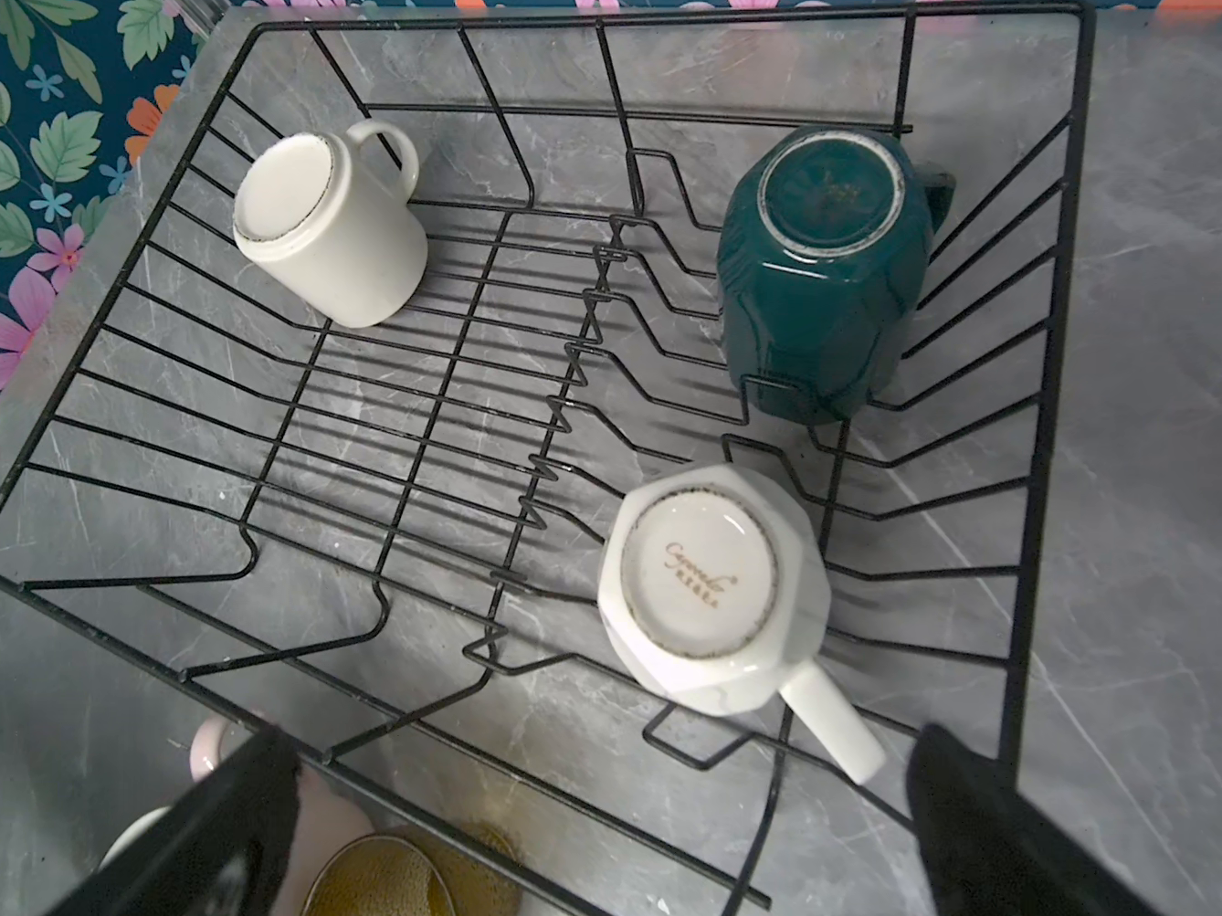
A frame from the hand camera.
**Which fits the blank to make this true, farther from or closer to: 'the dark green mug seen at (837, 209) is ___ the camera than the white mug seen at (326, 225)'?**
closer to

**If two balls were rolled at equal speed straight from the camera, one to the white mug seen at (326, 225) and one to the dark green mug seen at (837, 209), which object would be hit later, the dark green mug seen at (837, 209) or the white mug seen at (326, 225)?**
the white mug

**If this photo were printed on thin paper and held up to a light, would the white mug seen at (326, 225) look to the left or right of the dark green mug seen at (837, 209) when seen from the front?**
left

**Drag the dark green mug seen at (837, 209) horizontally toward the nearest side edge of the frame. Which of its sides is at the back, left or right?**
left

